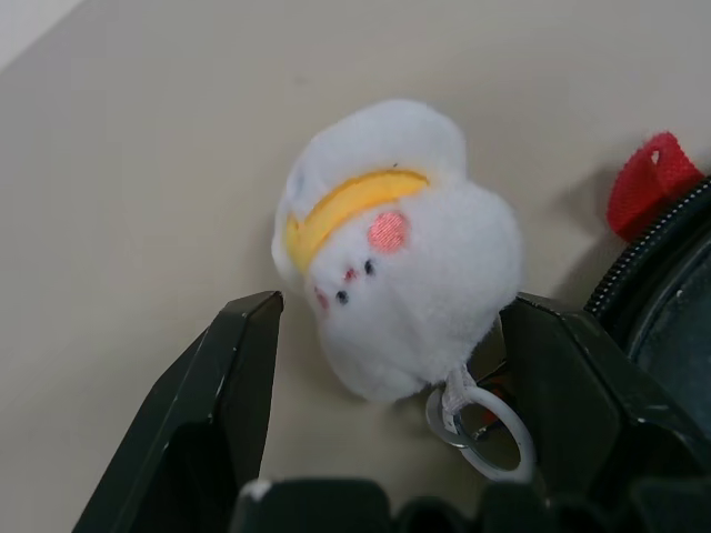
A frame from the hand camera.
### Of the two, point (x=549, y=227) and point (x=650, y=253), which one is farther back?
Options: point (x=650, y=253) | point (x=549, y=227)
point (x=549, y=227)

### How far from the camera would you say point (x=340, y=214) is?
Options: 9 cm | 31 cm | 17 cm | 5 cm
9 cm

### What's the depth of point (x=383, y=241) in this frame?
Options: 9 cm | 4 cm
9 cm

